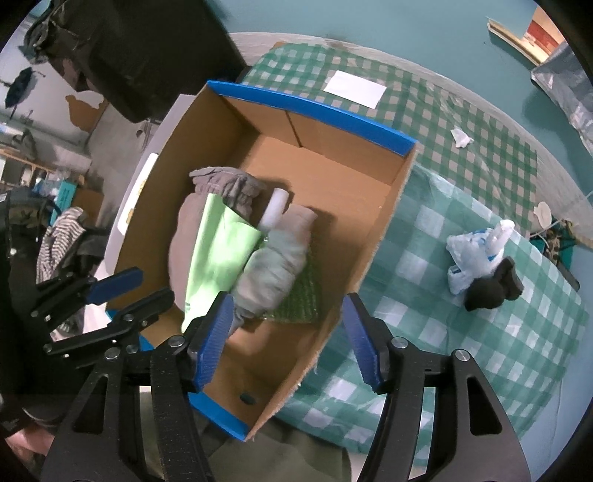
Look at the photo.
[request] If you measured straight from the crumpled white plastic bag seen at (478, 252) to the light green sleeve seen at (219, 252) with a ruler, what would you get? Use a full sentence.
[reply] The 3D distance between the crumpled white plastic bag seen at (478, 252) and the light green sleeve seen at (219, 252) comes to 28.9 cm.
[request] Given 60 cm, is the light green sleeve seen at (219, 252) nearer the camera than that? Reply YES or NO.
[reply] YES
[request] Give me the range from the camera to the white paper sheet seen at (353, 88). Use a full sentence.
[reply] The distance between the lens and the white paper sheet seen at (353, 88) is 61.7 cm.
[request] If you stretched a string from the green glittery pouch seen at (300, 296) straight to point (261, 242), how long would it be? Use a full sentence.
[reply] In the real scene, the green glittery pouch seen at (300, 296) and point (261, 242) are separated by 7.5 cm, point to point.
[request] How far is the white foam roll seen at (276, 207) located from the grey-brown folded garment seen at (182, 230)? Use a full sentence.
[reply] The distance of the white foam roll seen at (276, 207) from the grey-brown folded garment seen at (182, 230) is about 11.3 cm.
